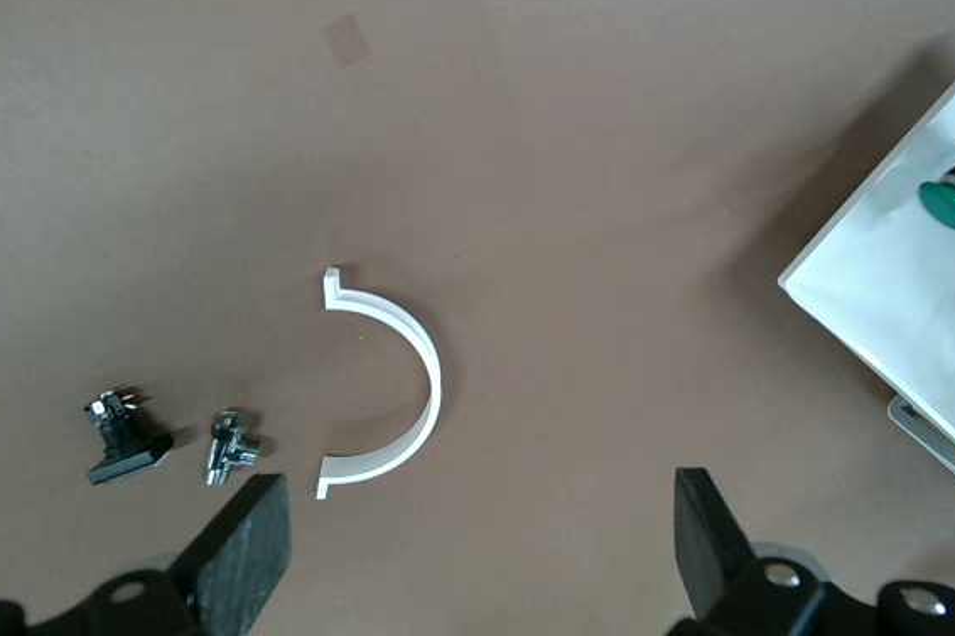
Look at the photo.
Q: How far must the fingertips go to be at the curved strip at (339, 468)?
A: 41.4 centimetres.
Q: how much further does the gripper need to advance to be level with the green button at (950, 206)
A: 28.0 centimetres.
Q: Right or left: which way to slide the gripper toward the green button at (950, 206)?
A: Right.
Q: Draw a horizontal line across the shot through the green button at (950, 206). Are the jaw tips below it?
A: Yes.
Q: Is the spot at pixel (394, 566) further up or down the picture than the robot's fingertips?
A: Down.
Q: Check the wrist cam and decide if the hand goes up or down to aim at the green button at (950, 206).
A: Up.
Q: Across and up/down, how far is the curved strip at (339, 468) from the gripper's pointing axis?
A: Left: 14.3 centimetres; down: 15.7 centimetres.
